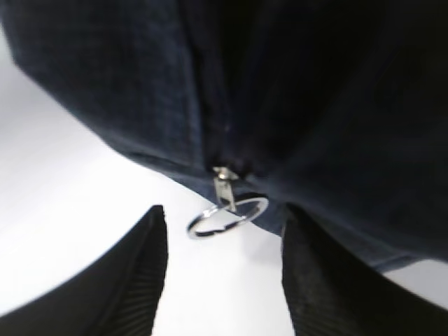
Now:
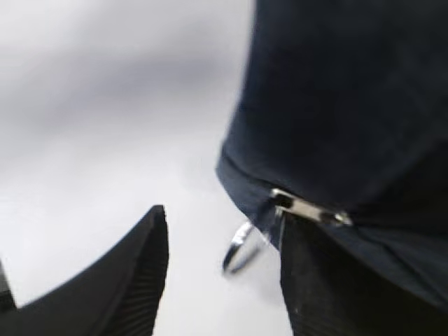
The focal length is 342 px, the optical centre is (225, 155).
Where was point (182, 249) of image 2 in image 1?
hidden
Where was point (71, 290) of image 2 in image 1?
on the gripper
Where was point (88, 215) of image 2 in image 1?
[32, 229]
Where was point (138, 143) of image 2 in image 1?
[63, 141]
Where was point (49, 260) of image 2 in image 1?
[5, 283]
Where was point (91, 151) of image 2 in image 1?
[17, 163]
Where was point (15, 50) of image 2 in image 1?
out of view
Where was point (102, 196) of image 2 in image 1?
[41, 205]
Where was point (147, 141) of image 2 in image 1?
[72, 136]
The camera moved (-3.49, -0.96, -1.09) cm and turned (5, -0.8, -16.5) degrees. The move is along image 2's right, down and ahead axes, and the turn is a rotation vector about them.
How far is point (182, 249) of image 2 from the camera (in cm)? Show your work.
In image 1: hidden, so can't triangulate
Depth by eye ≈ 19.6 cm
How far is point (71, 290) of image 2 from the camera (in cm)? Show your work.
In image 1: it moves with the camera, so can't triangulate
Depth by eye ≈ 7.0 cm
